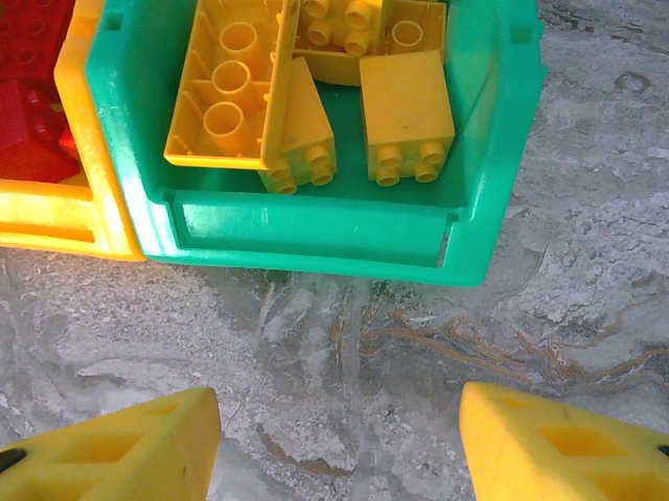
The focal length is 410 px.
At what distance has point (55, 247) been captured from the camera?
0.497ft

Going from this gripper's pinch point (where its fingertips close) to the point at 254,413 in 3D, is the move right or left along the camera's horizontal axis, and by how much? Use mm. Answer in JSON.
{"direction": "left", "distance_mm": 33}

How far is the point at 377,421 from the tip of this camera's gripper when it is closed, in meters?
0.070

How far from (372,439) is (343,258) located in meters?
0.072

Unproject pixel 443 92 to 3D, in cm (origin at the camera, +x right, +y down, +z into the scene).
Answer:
(4.0, -5.9, 15.1)

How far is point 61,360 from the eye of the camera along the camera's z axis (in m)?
0.173

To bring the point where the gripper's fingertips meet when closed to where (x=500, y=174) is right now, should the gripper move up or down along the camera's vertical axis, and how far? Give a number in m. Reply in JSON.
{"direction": "up", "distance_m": 0.057}

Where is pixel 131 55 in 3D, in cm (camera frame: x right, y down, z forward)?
(-5.8, -5.5, 11.4)

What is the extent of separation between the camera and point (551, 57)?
0.625 ft

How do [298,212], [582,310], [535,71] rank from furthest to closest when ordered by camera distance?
[582,310] > [298,212] > [535,71]

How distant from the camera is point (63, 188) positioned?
14.1 centimetres

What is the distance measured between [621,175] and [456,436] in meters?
0.129

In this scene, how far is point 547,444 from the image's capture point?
6.6cm

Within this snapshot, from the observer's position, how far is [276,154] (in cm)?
13.7

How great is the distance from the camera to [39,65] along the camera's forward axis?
0.187 meters

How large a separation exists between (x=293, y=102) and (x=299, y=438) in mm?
128

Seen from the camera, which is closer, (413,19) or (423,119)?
(423,119)

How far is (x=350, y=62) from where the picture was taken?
0.552 feet

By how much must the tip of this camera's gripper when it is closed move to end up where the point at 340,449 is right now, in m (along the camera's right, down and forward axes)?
(0.001, 0.040, 0.061)

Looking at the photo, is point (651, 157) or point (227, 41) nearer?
point (227, 41)

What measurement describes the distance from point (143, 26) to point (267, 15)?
42 mm

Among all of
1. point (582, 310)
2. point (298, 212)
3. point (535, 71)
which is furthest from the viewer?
point (582, 310)

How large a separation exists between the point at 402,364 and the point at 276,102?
10.7 cm

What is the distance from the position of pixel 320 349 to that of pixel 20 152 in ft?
0.485

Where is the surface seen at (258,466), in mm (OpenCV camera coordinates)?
(-29, 82, 155)

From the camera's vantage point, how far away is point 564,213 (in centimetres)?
17.0

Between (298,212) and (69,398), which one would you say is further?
(69,398)
